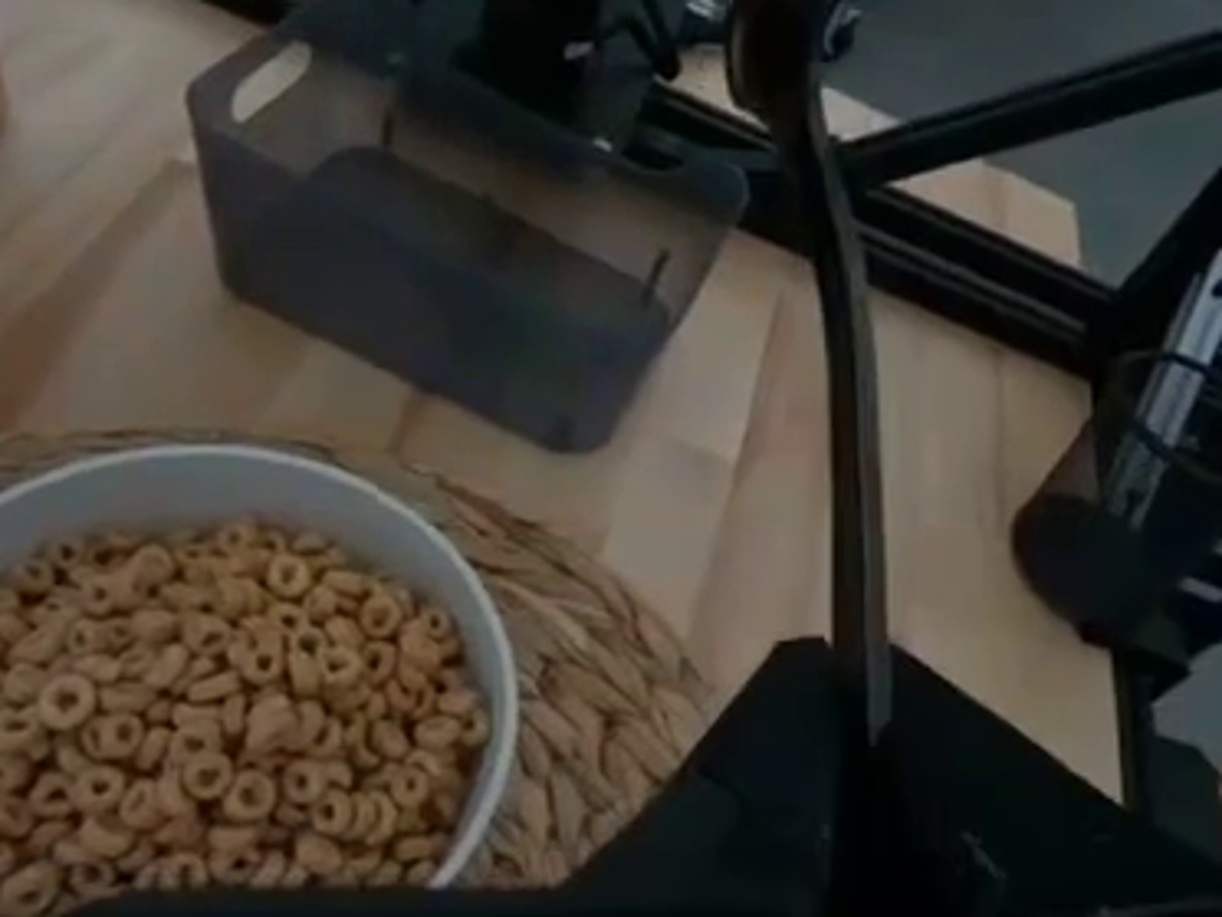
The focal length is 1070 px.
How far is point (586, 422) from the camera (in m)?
0.440
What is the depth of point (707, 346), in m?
0.525
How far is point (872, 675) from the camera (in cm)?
9.3
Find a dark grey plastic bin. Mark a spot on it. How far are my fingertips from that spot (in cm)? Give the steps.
Where the fingertips would meet: pixel (850, 691), depth ≈ 11.0 cm
Dark grey plastic bin: pixel (500, 202), depth ≈ 51.2 cm
Ahead = object depth − fingertip depth = 51.2 − 11.0 = 40.2 cm
Right of the fingertips ≈ -13.1 cm
Down from the fingertips ≈ -16.6 cm
Distance = √(ahead² + right² + down²) = √(40.2² + (-13.1)² + (-16.6)²) = 45.4 cm
